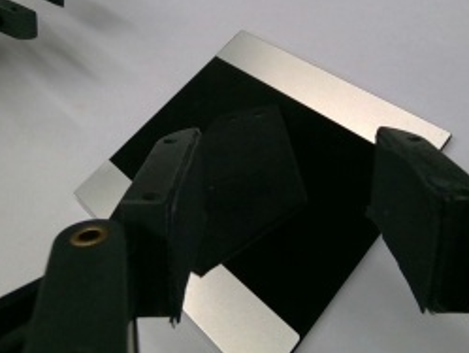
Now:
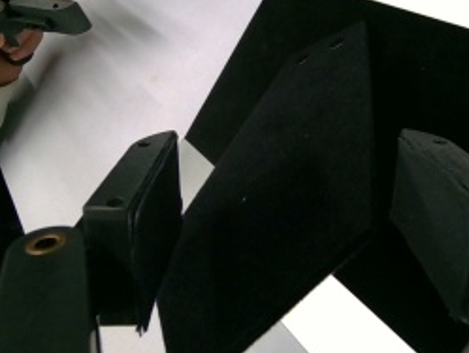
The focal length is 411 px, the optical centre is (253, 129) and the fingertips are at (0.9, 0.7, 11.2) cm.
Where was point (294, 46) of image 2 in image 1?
[223, 109]
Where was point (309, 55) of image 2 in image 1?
[237, 117]
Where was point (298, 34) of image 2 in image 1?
[226, 102]
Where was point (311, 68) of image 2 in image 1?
[241, 126]
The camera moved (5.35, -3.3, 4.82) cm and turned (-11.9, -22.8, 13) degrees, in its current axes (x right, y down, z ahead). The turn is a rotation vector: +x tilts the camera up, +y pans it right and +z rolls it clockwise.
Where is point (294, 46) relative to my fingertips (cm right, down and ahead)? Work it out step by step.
Same point in image 1: (223, 109)
Lens distortion: small
Without the rotation = (223, 109) rotated by (11.9, 22.8, -13) degrees = (378, 6)
Disparity in x = 378 − 294 = 84 px
Pixels from centre = 378 − 253 = 125 px
Depth = (focal length × move right − pixels from centre × move ahead) / disparity = (411 × 5.35 − 125 × 4.82) / 84 = (2198.85 − 602.5) / 84 = 1596.35 / 84 = 19.0 cm
Right of the camera = (x − centre x) × depth / focal length = (294 − 253) × 19.0 / 411 = 1.9 cm
Down from the camera = (y − centre y) × depth / focal length = (46 − 129) × 19.0 / 411 = -3.8 cm
Offset = (right, down, depth) − fingertips = (1.9, -3.8, 19.0) − (0.9, 0.7, 11.2) = (1.0, -4.5, 7.8) cm
Would closing now pinch that exact spot? no
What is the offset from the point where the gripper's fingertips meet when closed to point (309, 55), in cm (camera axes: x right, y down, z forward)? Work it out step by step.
Same point in image 1: (237, 117)
Lens distortion: small
Without the rotation = (237, 117) rotated by (11.9, 22.8, -13) degrees = (395, 10)
Disparity in x = 395 − 309 = 86 px
Pixels from centre = 395 − 253 = 142 px
Depth = (focal length × move right − pixels from centre × move ahead) / disparity = (411 × 5.35 − 142 × 4.82) / 86 = (2198.85 − 684.44) / 86 = 1514.41 / 86 = 17.6 cm
Right of the camera = (x − centre x) × depth / focal length = (309 − 253) × 17.6 / 411 = 2.4 cm
Down from the camera = (y − centre y) × depth / focal length = (55 − 129) × 17.6 / 411 = -3.2 cm
Offset = (right, down, depth) − fingertips = (2.4, -3.2, 17.6) − (0.9, 0.7, 11.2) = (1.5, -3.9, 6.4) cm
Would closing now pinch that exact spot? no
